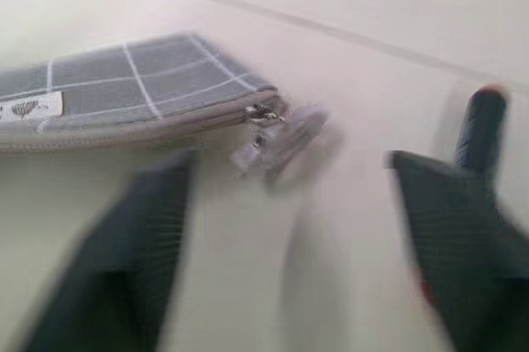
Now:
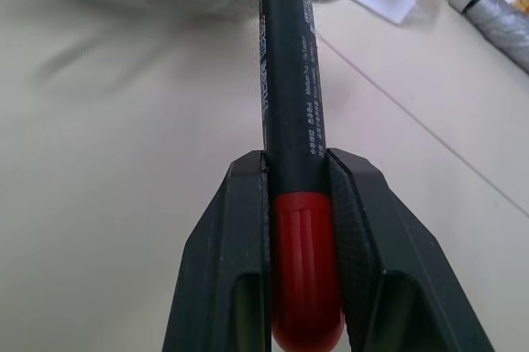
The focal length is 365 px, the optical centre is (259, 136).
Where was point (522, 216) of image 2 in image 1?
out of view
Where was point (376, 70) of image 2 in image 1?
[435, 45]
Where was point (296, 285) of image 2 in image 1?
moved
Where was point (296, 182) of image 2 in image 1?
moved
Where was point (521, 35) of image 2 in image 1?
out of view
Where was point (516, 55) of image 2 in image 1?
out of view
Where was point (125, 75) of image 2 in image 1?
hidden
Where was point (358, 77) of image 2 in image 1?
[418, 63]
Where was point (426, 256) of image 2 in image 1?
on the gripper
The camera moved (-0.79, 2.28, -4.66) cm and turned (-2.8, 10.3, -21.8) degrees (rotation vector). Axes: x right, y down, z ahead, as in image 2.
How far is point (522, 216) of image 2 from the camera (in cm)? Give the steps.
Match in image 1: out of view, so can't triangulate
Depth by eye ≈ 27.1 cm
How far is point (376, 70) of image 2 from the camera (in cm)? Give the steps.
Match in image 1: (435, 45)
Lens distortion: small
With the camera's turn undone = (435, 45) rotated by (2.8, -10.3, 21.8) degrees = (385, 89)
Disparity in y = 89 - 70 = 19 px
Pixels from centre = 89 - 136 = -47 px
Depth = (focal length · move down - pixels from centre · move ahead) / disparity = (365 · 2.28 - (-47) · (-4.66)) / 19 = (832.2 - 219.02) / 19 = 613.18 / 19 = 32.3 cm
